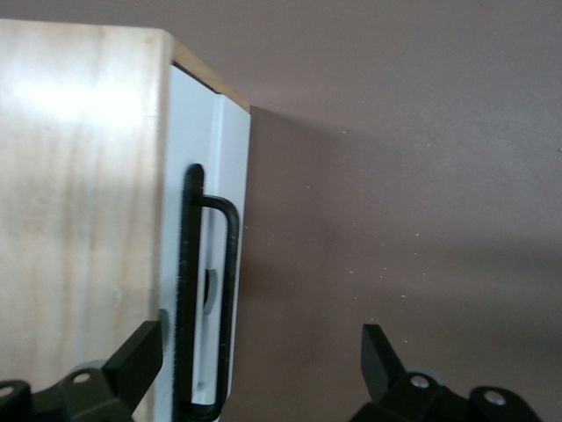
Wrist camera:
Query: Question for the scene: gripper goes 4 centimetres ahead in its facing direction — is the handle located at (230, 265) still beyond it?
Result: yes
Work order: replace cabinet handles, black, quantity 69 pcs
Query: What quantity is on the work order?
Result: 69 pcs
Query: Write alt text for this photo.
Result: A pale wooden cabinet with a white front and a black handle stands against a plain, speckled brownish-grey background, with black gripper jaws at the bottom edge.
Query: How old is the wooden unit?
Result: Can't tell from the photo.
Query: If you want to line up with the handle located at (230, 265), is it a left or a right move?
Result: left
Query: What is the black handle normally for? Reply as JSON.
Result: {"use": "pulling something open or closed"}
